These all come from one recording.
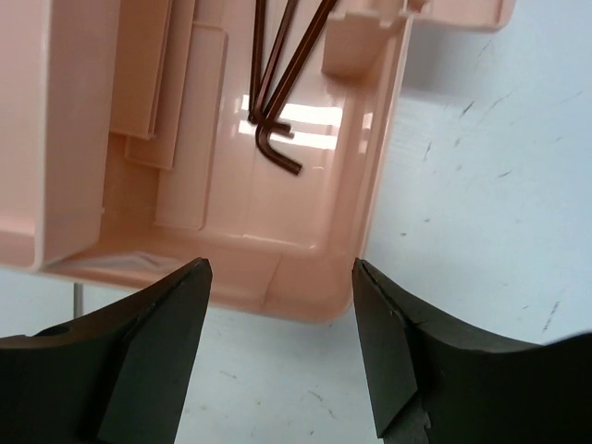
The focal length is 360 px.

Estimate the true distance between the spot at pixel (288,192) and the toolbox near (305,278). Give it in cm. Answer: 8.0 centimetres.
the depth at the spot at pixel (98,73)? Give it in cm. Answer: 16.4 centimetres.
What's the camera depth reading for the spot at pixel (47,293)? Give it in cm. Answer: 32.2 centimetres.
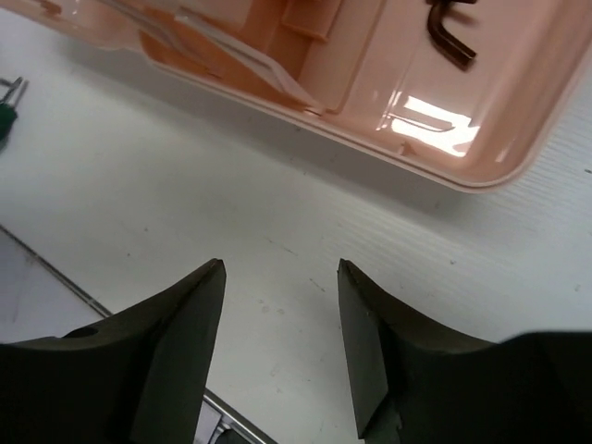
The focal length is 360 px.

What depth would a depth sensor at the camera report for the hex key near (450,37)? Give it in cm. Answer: 23.6 centimetres.
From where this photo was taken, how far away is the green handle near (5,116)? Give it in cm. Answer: 40.7 centimetres.
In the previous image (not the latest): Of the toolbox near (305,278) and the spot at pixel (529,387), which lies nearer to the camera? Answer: The spot at pixel (529,387).
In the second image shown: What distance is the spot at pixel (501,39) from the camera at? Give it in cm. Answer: 23.2 centimetres.
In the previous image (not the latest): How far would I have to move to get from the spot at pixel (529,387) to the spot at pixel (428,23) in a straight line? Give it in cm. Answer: 19.5 centimetres.
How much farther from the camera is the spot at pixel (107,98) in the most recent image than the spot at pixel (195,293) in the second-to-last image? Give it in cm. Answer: 23.1 centimetres.
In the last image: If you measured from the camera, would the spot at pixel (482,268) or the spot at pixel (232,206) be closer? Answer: The spot at pixel (482,268).
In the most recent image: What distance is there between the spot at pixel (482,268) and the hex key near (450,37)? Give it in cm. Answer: 15.6 centimetres.
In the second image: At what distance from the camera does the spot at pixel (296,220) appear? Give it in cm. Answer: 29.4 centimetres.
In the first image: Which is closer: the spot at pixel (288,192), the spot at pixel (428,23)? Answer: The spot at pixel (428,23).
